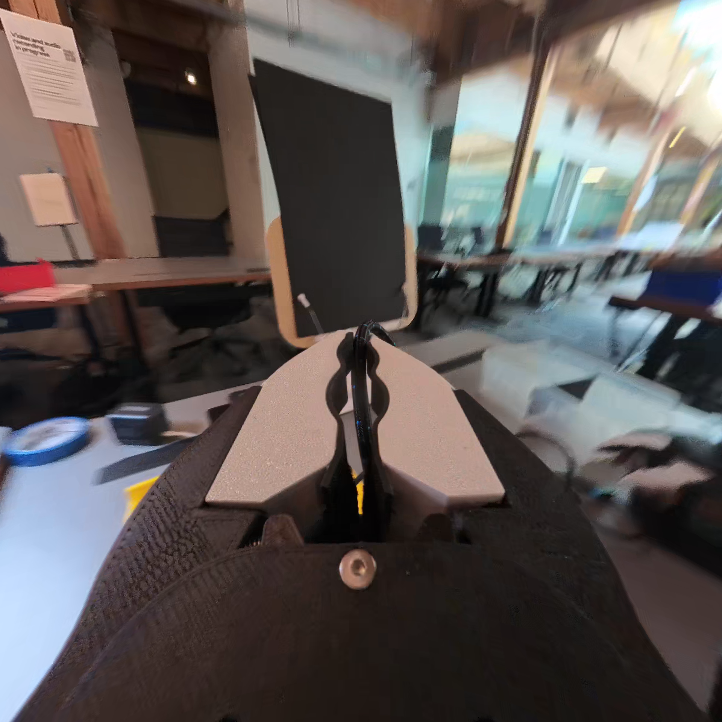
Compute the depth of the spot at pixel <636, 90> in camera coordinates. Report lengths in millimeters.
That's 4415 millimeters.
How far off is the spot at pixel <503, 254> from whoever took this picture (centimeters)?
292.1 centimeters from the camera.
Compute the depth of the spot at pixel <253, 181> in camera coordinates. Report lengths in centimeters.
Approximately 436.4 centimeters.
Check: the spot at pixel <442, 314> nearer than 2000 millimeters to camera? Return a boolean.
False
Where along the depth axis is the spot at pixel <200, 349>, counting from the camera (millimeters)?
Approximately 2402 millimeters.
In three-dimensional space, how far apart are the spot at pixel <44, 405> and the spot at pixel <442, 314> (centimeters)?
approx 347.0 centimeters
